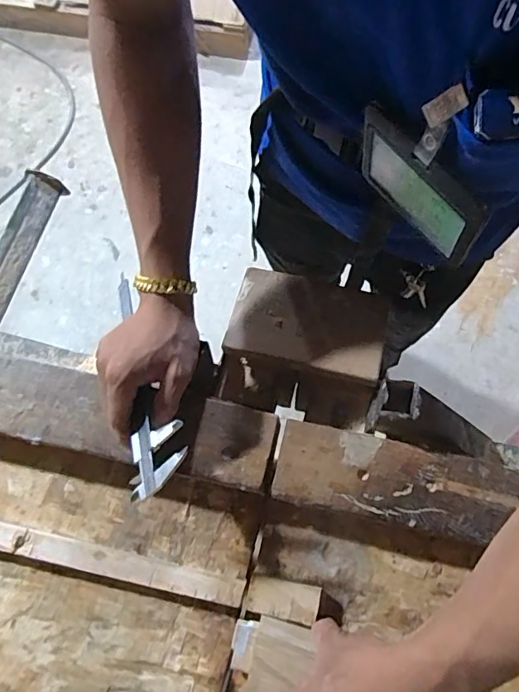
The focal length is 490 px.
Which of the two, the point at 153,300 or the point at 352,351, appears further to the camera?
the point at 352,351

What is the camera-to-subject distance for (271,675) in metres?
0.41

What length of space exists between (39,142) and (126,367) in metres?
1.44

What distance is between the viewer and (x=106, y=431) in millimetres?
451

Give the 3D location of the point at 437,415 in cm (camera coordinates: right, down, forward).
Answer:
(15.9, 6.2, 42.2)

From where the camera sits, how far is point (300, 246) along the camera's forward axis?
2.125 ft

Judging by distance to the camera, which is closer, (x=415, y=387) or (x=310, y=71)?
(x=310, y=71)

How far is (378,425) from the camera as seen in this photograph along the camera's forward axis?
44.5 centimetres

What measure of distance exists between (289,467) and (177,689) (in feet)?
0.67

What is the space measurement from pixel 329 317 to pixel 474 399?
864mm

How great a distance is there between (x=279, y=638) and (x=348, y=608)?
66mm

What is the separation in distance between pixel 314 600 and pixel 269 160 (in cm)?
43.1

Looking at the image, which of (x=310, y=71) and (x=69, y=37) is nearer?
(x=310, y=71)

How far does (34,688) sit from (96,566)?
106 millimetres

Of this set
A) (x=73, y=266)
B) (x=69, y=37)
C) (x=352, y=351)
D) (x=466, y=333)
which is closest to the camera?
(x=352, y=351)

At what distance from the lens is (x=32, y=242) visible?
0.67 m

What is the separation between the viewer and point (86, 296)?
139.6cm

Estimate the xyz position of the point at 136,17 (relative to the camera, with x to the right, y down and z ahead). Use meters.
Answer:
(-0.083, -0.225, 0.333)

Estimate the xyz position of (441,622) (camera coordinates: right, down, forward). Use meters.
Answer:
(0.114, 0.172, 0.301)

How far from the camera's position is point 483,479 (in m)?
0.41

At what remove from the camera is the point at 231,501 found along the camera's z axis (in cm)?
47.3

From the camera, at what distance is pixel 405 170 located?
298 mm

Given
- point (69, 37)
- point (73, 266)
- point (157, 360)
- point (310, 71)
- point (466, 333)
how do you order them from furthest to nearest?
point (69, 37) > point (73, 266) > point (466, 333) > point (157, 360) > point (310, 71)
